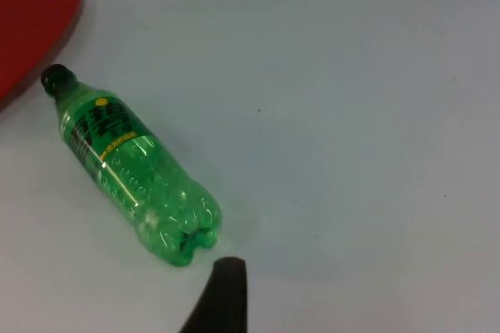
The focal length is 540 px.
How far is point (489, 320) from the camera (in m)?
0.389
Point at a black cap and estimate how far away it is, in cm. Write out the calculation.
Location: (57, 73)
Opposite edges: (44, 86), (66, 69)
Size in pixels = sqrt((66 - 44)^2 + (86 - 69)^2) = 28 px
Physical size ≈ 2.7 cm
Distance from the camera = focal length * physical size / size in pixels = 540 * 2.7 / 28 = 52.1 cm
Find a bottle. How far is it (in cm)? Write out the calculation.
Location: (175, 215)
Opposite edges: (98, 186), (153, 134)
Size in pixels = sqrt((153 - 98)^2 + (186 - 134)^2) = 76 px
Physical size ≈ 6.2 cm
Distance from the camera = focal length * physical size / size in pixels = 540 * 6.2 / 76 = 44.1 cm
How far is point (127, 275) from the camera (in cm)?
42.5
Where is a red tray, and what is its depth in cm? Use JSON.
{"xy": [7, 16], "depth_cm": 63.5}
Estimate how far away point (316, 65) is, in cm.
56.9
